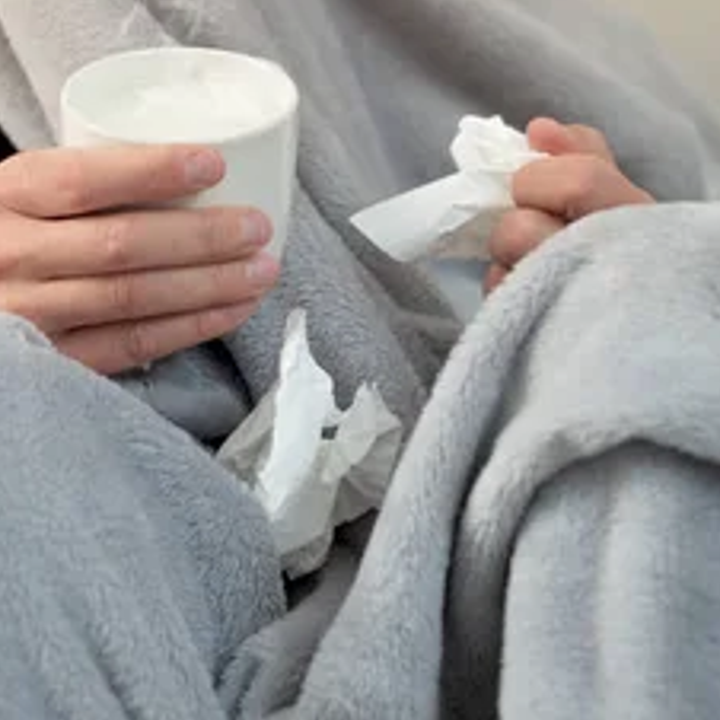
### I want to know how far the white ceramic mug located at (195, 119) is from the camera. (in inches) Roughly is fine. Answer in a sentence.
Its depth is about 36 inches.

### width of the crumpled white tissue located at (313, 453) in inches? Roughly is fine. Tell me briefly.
About 3 inches.

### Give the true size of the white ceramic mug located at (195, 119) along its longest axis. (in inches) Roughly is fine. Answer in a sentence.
It's about 3 inches long.

